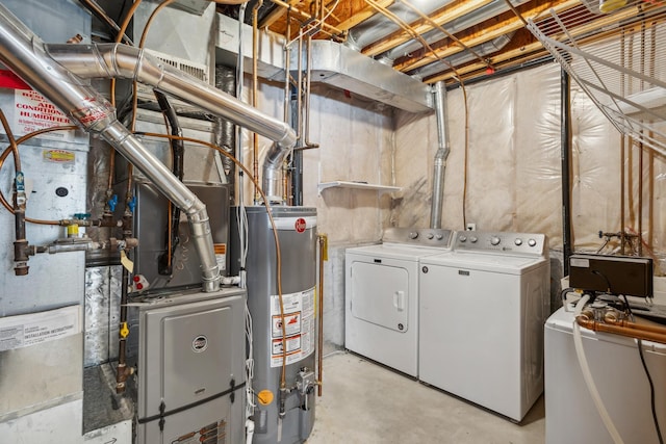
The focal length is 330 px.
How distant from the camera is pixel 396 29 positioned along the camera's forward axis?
2.30 metres

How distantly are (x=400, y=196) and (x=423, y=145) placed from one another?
1.88 feet

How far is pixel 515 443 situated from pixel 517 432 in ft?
0.41

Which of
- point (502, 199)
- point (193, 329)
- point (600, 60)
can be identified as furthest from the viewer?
point (502, 199)

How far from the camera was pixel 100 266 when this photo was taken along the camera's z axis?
171cm

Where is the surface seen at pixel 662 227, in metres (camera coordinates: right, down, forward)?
(2.16, 0.03, 2.14)

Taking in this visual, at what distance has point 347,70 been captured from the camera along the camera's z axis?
2.38 meters

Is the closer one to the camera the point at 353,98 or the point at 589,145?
the point at 589,145

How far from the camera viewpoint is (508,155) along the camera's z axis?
2.79 meters

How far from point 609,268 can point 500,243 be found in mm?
1000

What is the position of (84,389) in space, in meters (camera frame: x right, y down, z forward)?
(-1.14, 0.77, 1.49)

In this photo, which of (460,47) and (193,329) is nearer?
(193,329)

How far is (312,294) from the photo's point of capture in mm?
1954

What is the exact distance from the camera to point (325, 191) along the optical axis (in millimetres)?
2959

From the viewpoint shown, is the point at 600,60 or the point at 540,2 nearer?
the point at 600,60

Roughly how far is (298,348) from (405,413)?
95 cm

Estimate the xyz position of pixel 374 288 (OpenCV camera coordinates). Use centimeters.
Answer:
(35, 57, 279)

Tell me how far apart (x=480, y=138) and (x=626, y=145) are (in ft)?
3.35

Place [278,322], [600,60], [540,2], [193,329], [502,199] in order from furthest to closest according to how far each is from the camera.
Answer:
[502,199] → [540,2] → [278,322] → [193,329] → [600,60]

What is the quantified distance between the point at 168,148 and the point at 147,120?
17 cm

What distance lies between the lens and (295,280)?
1834mm

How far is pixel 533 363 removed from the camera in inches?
86.0

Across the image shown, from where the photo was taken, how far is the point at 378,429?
2.03m
